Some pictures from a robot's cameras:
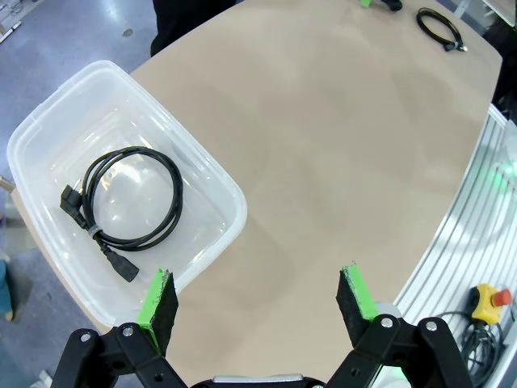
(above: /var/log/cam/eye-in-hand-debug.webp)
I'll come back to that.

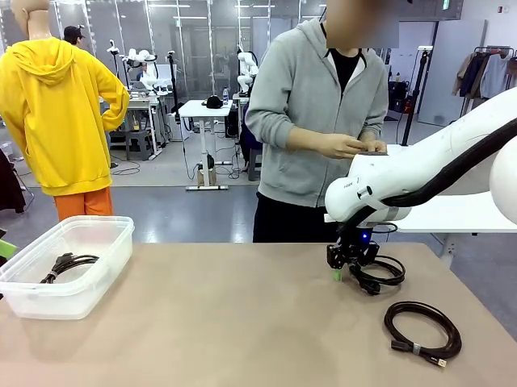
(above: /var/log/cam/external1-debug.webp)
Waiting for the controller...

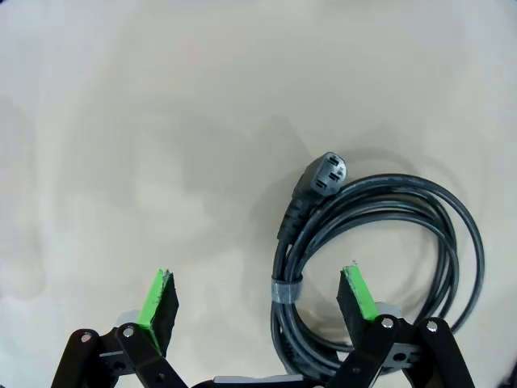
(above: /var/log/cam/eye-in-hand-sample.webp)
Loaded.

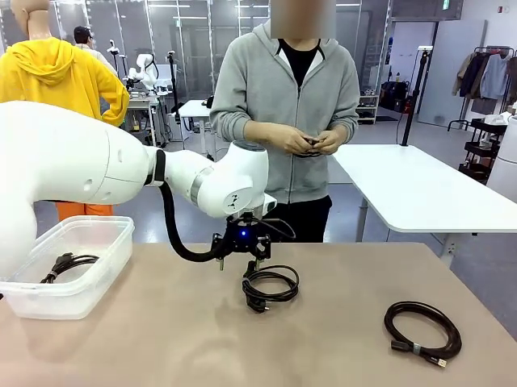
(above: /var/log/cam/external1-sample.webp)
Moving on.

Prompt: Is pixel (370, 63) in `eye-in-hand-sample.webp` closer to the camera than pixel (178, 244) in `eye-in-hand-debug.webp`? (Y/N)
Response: Y

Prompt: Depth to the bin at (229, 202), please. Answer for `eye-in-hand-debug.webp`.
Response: 31.7 centimeters

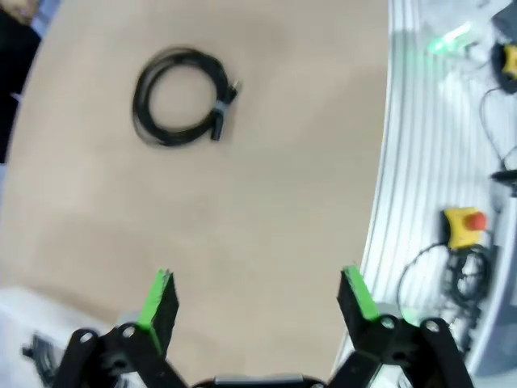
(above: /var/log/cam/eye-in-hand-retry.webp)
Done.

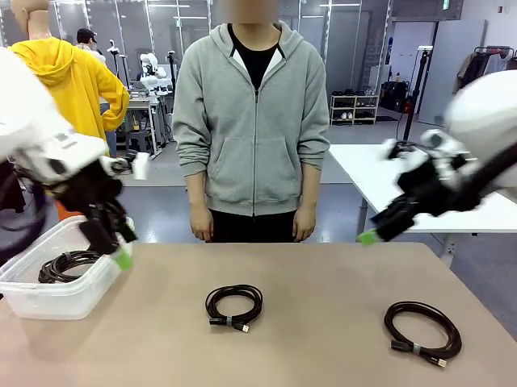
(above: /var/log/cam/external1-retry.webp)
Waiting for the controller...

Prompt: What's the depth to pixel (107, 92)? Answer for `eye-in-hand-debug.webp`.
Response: 39.5 centimeters

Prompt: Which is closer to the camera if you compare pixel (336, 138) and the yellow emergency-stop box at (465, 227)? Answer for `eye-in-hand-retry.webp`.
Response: pixel (336, 138)

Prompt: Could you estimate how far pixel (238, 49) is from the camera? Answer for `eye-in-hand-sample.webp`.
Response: 17.0 centimeters

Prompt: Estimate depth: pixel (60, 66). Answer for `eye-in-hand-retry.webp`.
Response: 36.9 centimeters

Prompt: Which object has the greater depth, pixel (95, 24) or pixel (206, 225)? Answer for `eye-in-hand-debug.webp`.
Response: pixel (95, 24)

